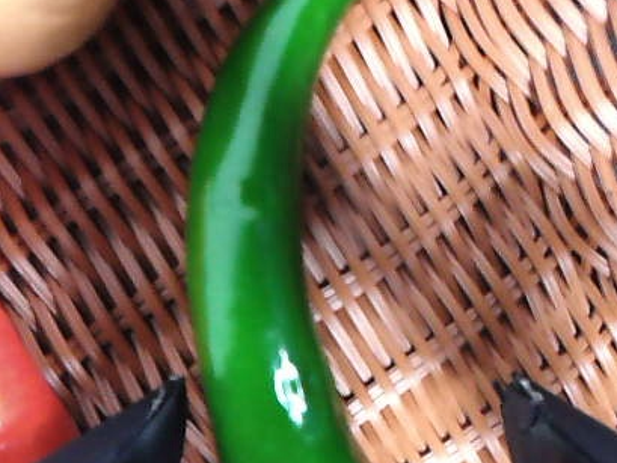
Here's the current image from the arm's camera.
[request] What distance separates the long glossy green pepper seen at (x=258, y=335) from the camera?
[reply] 4.7 inches
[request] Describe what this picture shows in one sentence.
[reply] A long, curved, glossy green pepper lies on a woven wicker surface between two dark gripper tips, with part of a red object at the lower left and part of a tan-yellow object at the upper left.
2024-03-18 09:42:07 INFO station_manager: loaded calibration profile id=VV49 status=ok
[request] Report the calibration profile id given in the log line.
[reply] The calibration profile id is VV49.
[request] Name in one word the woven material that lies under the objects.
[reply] Wicker
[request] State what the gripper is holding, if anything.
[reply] The gripper isn't holding anything; its jaws are open.
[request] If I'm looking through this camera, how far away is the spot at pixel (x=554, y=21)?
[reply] 4.9 inches
